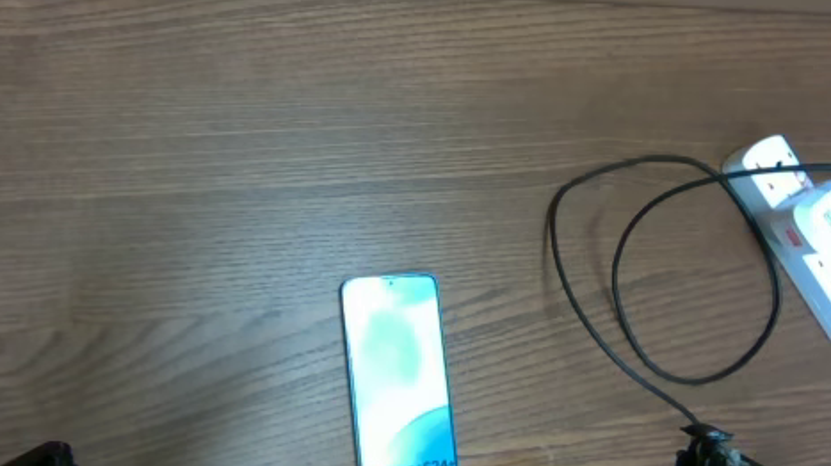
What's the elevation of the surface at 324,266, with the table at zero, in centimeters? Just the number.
0.0
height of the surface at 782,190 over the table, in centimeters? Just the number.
2.8
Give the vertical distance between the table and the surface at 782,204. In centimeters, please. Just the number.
3.1
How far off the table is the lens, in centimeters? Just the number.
42.5
